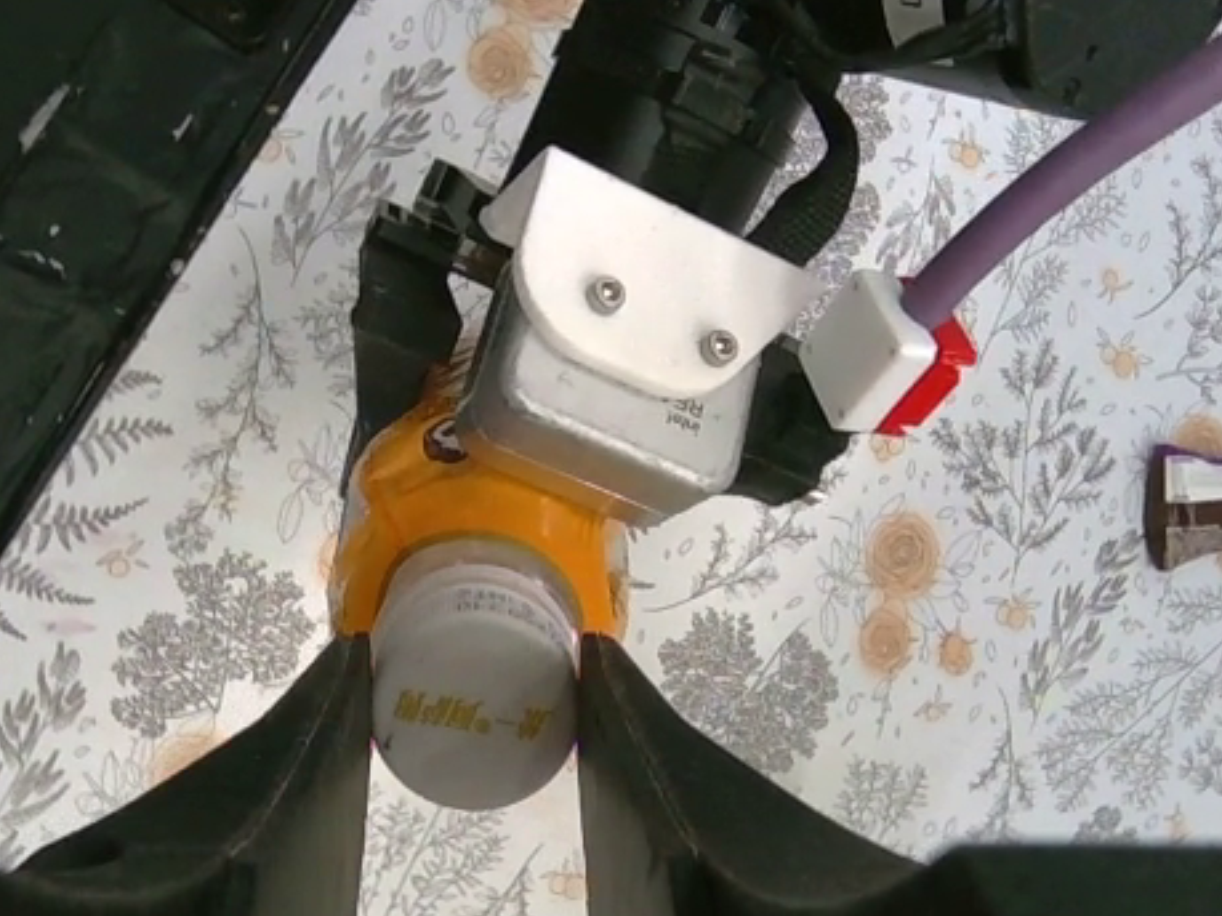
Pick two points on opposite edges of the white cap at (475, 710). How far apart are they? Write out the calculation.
Real size ≈ 3.8 cm
Endpoints: (475, 541), (475, 808)
Apparent size = 808 − 541 = 267 px
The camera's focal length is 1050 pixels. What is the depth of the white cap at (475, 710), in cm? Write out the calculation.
Depth = focal length × real size ÷ apparent size = 1050 × 3.8 ÷ 267 = 14.9 cm
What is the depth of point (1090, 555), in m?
0.513
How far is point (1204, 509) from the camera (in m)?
0.504
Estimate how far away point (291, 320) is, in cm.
41.6
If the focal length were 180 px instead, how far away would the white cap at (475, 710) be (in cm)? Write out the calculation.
Depth = focal length × real size ÷ apparent size = 180 × 3.8 ÷ 267 = 2.6 cm
